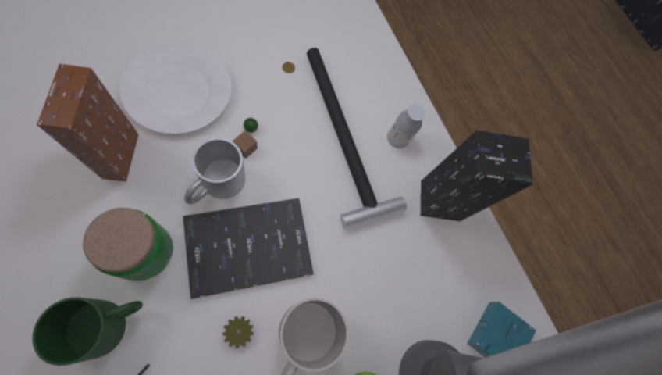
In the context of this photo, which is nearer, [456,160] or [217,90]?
[456,160]

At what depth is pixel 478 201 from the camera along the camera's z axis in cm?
55.3

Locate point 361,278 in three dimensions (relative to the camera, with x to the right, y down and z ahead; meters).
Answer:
(0.049, 0.146, 0.601)

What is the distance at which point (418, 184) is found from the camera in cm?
67.0

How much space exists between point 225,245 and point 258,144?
0.18 meters

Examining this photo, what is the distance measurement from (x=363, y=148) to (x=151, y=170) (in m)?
0.36

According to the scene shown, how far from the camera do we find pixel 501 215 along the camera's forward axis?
1.60 m

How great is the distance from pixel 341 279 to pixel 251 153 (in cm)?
25.8

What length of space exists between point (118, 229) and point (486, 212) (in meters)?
0.58

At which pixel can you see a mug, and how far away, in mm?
[80,330], 515 mm

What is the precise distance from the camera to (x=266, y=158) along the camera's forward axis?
2.109 ft

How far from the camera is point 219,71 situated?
2.190ft

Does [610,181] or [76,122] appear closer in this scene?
[76,122]

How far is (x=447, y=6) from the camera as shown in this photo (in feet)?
6.39

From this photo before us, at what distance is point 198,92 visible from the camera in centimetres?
65.9

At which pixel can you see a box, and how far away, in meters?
(500,330), 0.578 meters

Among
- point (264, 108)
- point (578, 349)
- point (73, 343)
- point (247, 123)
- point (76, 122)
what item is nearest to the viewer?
point (578, 349)

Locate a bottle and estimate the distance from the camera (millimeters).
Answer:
(406, 126), 622 millimeters

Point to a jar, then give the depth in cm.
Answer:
(127, 244), 47.0 cm

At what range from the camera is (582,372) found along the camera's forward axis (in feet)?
0.89

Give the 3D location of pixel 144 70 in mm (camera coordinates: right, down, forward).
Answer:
(-322, -202, 650)
